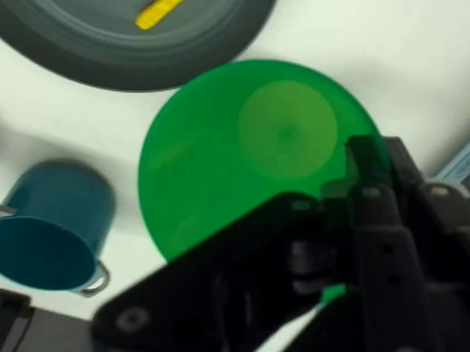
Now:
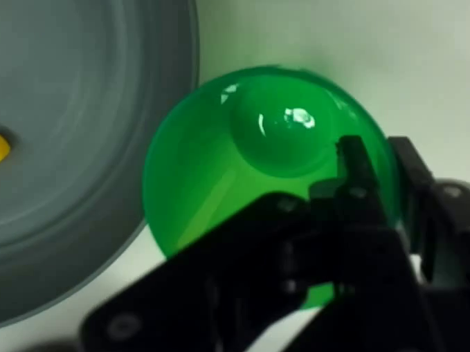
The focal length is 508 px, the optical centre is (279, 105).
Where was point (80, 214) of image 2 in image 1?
[233, 17]
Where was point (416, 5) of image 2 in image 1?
out of view
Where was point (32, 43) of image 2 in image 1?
out of view
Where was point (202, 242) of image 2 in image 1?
on the gripper
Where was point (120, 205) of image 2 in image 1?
[254, 9]
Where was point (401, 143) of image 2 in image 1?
on the gripper
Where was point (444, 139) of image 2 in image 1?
out of view
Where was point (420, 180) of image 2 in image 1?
on the gripper
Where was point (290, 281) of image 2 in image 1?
on the gripper
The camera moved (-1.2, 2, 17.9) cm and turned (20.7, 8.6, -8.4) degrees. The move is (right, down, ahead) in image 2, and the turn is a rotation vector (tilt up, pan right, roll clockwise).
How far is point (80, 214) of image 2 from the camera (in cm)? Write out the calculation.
Same point in image 1: (233, 17)
Lens distortion: small
With the camera's turn undone = (233, 17) rotated by (-20.7, -8.6, 8.4) degrees = (154, 191)
Parallax in x = 154 - 80 = 74 px
Pixels from centre = 154 - 279 = -125 px
Depth = (focal length * move right - pixels from centre * move ahead) / parallax = (508 * (-1.2) - (-125) * 17.9) / 74 = (-609.6 - (-2237.5)) / 74 = 1627.9 / 74 = 22.0 cm
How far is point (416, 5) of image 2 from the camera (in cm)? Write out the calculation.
Same point in image 1: out of view, so can't triangulate
Estimated depth ~ 21.6 cm
